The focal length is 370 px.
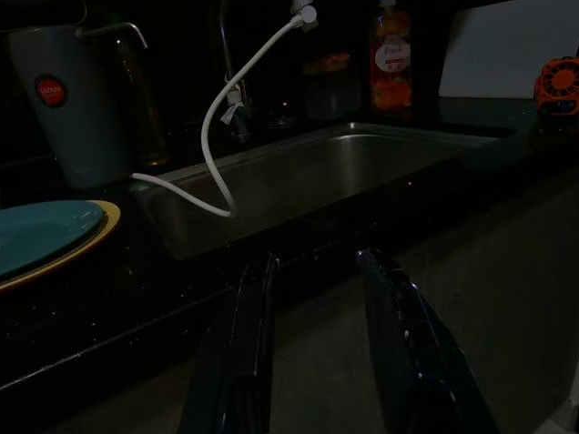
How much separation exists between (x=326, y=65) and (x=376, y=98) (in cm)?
13.4

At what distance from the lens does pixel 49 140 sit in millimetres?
577

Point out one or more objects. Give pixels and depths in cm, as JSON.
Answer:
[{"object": "grey jug", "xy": [66, 102], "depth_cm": 54.5}]

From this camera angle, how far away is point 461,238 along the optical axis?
0.453m

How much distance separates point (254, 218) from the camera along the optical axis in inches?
30.39

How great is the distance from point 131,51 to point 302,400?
1.904 ft

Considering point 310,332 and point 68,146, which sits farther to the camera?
point 68,146

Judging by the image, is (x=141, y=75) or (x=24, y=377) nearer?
(x=24, y=377)

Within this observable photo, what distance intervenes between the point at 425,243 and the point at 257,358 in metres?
0.377

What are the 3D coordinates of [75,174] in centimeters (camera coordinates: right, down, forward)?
(-34.5, -6.9, 58.9)

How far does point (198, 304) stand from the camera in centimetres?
27.1

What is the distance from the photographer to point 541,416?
0.837 meters

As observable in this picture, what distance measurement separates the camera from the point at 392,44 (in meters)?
0.769

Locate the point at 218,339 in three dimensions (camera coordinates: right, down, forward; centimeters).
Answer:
(-1.4, 2.4, 7.2)

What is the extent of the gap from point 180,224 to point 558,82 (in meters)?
0.648

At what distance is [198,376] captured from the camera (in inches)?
2.63

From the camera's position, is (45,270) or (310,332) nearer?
(45,270)

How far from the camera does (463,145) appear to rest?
624 mm
